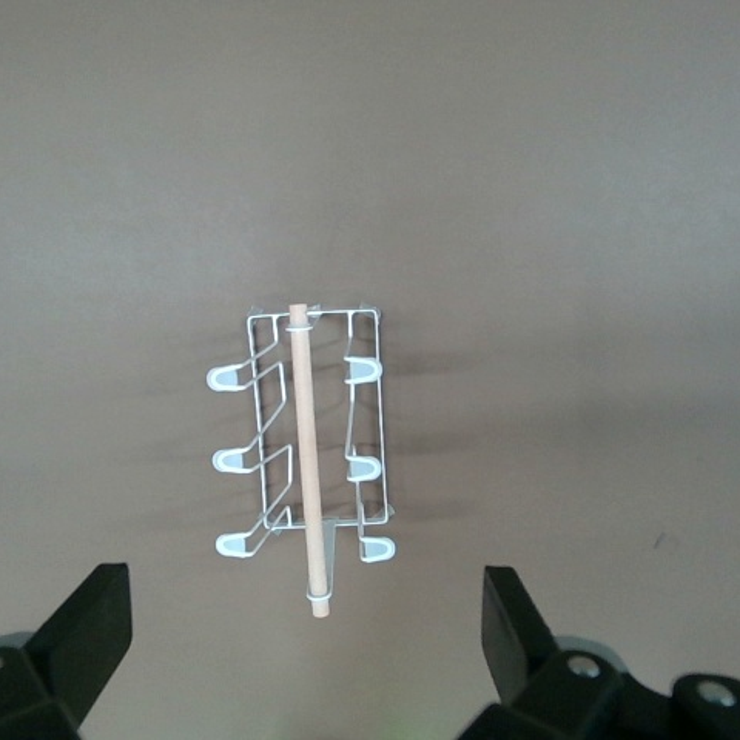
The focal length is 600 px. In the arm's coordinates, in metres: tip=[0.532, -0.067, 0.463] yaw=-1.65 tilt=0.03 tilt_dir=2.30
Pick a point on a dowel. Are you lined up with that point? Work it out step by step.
Dowel: at (296, 312)
Spot straight below the gripper: (343, 388)
Gap right in the picture ≈ -0.028 m
Gap up in the picture ≈ 0.080 m
Picture right, in the arm's axes = (cos(yaw), sin(yaw)) = (cos(-1.65), sin(-1.65)) = (-0.079, -0.997)
Picture up, in the arm's axes = (-sin(yaw), cos(yaw)) = (0.997, -0.079)
Move = gap right * picture right + gap up * picture up = -0.028 * (-0.079, -0.997) + 0.080 * (0.997, -0.079) = (0.082, 0.022) m
Target = tip + move = (0.532, -0.067) + (0.082, 0.022) = (0.614, -0.045) m
Distance to move = sqrt(0.082^2 + 0.022^2) = 0.085 m
Lined up (within 0.02 m)? 0.085 >= 0.02, so no
